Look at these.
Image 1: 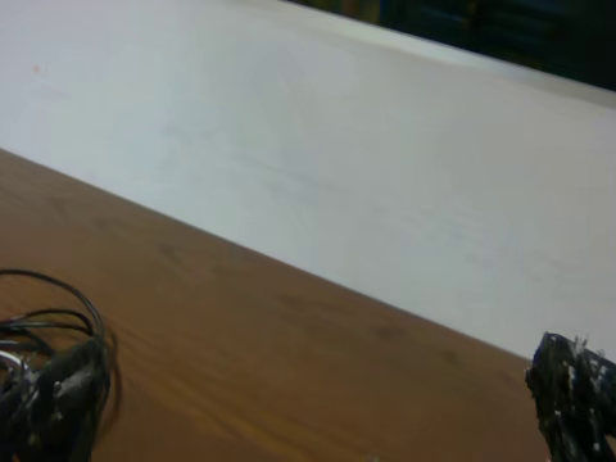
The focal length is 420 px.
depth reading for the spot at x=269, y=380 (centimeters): 41.9
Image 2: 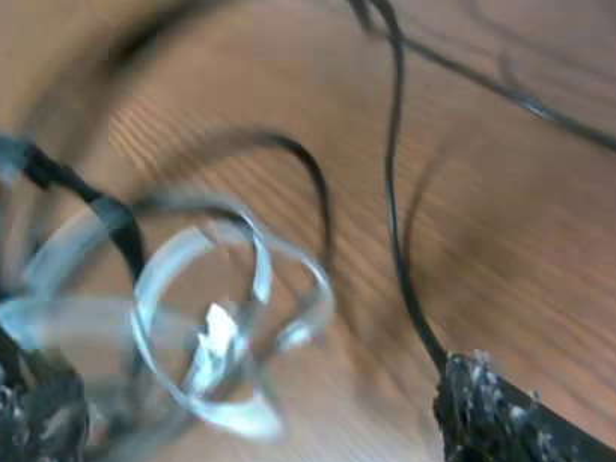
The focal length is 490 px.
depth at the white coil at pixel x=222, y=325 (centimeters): 33.2
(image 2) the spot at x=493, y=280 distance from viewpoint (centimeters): 25.7
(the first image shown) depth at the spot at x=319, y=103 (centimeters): 60.0
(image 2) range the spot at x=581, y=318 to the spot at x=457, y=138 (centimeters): 12.1
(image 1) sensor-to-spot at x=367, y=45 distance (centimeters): 56.3
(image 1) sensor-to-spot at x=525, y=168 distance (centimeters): 54.8
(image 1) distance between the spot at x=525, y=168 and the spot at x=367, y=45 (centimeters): 26.9
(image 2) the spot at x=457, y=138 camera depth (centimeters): 30.1
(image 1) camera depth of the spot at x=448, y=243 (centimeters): 59.9
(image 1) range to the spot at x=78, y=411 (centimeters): 8.5
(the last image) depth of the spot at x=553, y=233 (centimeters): 25.3
